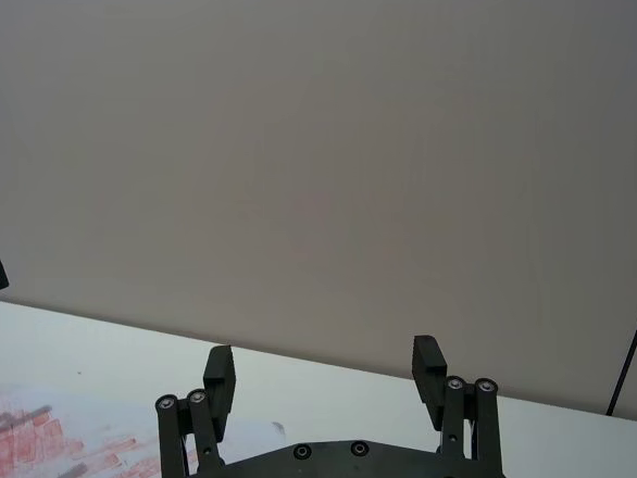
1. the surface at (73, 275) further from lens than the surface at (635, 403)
Yes
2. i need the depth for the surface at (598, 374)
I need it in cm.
39.4 centimeters
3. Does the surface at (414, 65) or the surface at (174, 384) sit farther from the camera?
The surface at (174, 384)
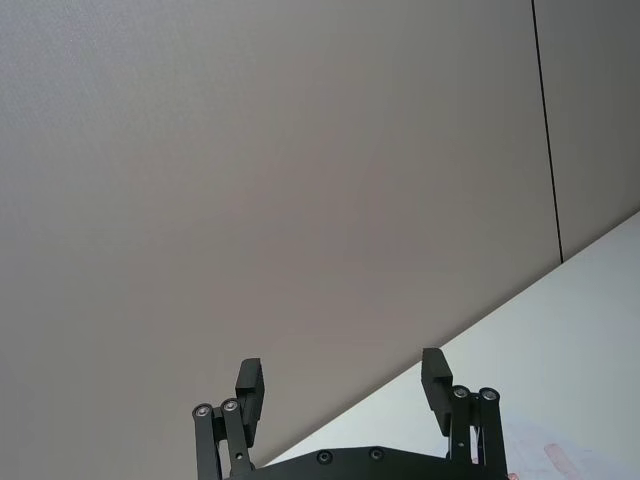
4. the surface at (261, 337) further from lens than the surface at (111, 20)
Yes
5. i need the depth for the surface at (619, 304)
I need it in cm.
44.4 centimeters
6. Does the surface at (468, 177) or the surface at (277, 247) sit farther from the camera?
The surface at (468, 177)
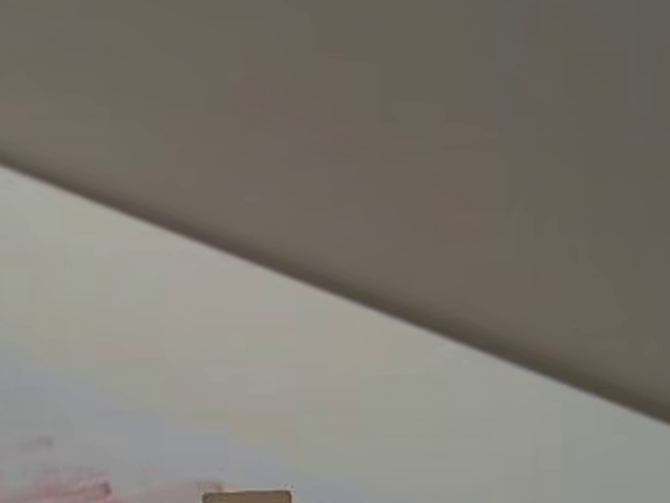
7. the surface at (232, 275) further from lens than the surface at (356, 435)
Yes
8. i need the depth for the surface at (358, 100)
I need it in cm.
31.6 centimeters
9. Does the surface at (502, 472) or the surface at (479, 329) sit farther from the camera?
The surface at (479, 329)
